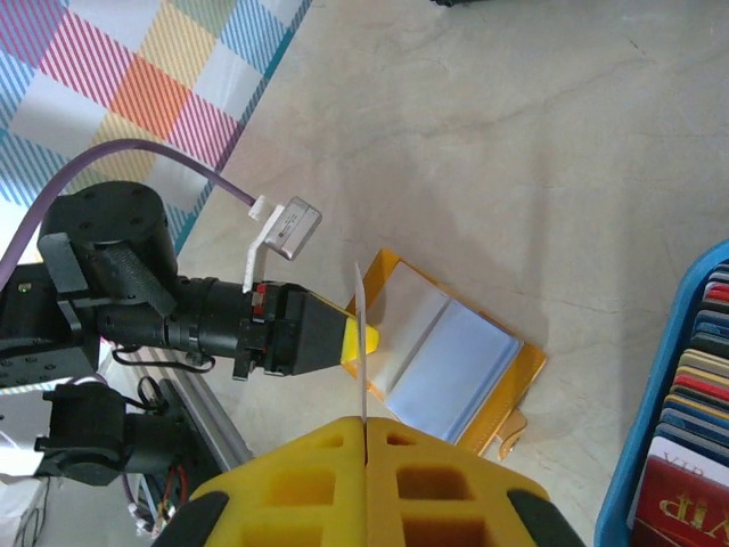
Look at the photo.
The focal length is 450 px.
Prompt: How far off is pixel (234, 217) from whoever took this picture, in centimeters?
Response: Around 62.0cm

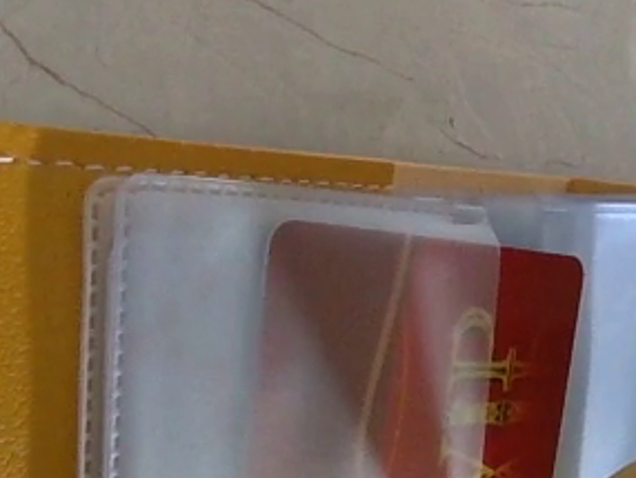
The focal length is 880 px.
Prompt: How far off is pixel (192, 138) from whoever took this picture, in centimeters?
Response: Around 10.3cm

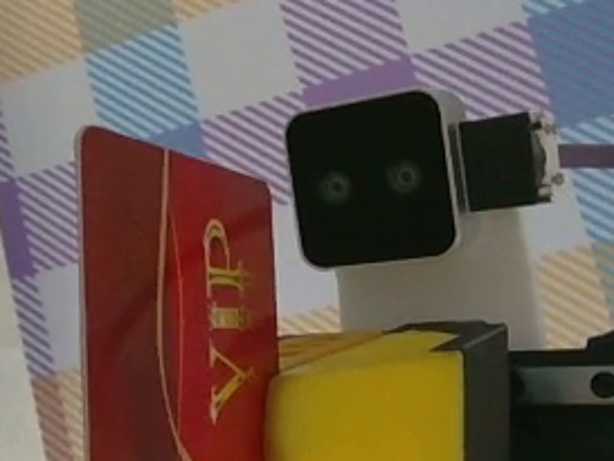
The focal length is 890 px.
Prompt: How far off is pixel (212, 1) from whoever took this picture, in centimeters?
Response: Around 75.7cm

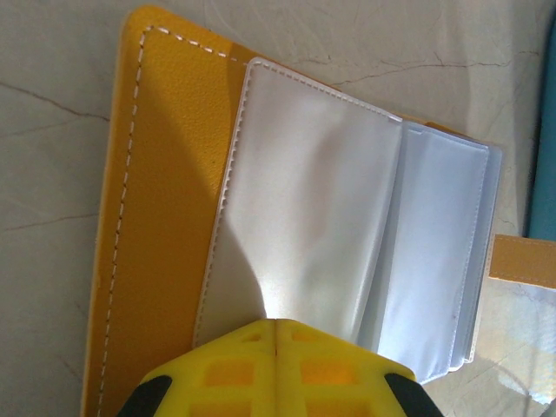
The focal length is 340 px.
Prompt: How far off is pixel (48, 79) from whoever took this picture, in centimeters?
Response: Around 5.9cm

